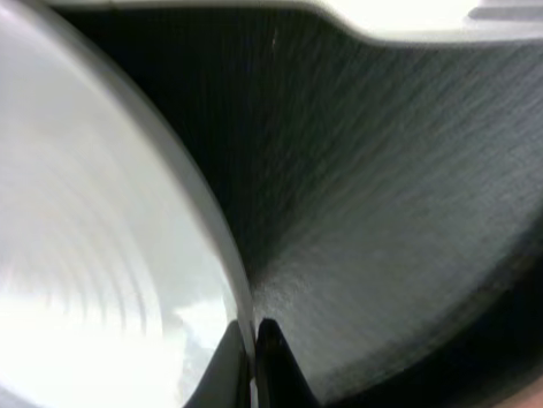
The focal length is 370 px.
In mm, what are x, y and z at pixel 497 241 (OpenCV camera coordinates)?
(67, 11, 112)

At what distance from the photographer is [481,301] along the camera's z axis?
121 mm

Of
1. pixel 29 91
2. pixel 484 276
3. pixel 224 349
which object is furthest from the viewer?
pixel 484 276

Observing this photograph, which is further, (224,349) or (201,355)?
(201,355)

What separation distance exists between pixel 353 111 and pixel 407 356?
9.1cm

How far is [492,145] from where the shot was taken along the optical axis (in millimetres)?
100

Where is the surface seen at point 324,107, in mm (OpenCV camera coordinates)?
(14, -26, 101)

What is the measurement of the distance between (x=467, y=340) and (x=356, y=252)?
1.98 inches

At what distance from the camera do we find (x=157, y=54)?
0.099 meters

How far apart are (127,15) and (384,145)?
7.7cm

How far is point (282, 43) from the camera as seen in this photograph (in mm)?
95

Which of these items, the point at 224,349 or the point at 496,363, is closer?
the point at 224,349

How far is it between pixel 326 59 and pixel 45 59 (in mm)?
72

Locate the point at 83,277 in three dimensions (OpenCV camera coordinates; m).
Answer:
(-0.059, 0.023, 0.114)

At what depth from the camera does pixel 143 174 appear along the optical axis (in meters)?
0.098

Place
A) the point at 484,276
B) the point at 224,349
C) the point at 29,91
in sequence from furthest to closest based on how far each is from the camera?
1. the point at 484,276
2. the point at 29,91
3. the point at 224,349

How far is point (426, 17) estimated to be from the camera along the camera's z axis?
0.286ft

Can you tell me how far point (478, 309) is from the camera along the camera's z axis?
0.402 ft

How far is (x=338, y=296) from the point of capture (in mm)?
128

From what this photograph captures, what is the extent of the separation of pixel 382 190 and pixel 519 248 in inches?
1.77

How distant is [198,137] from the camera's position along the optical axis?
10.8 centimetres

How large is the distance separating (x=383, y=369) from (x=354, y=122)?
0.094 meters

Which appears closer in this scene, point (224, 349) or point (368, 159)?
point (224, 349)
